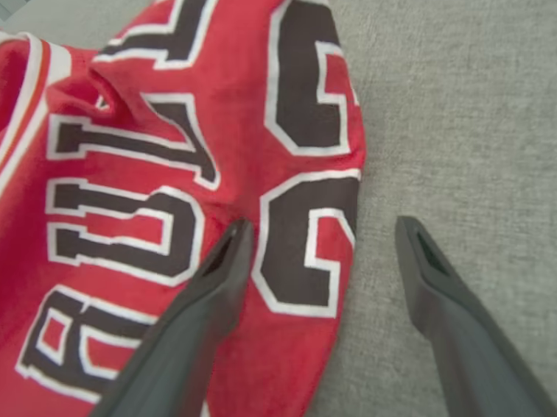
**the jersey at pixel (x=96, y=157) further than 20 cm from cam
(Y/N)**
N

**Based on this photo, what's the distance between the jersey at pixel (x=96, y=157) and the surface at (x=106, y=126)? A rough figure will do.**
approx. 1 cm

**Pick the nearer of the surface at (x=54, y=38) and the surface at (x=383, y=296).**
the surface at (x=383, y=296)

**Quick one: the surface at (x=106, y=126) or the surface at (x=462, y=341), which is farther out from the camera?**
the surface at (x=106, y=126)

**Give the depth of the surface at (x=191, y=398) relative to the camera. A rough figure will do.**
approx. 7 cm

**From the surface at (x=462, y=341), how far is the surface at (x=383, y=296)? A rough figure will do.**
approx. 3 cm

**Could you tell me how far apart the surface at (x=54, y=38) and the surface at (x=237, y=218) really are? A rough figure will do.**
approx. 30 cm

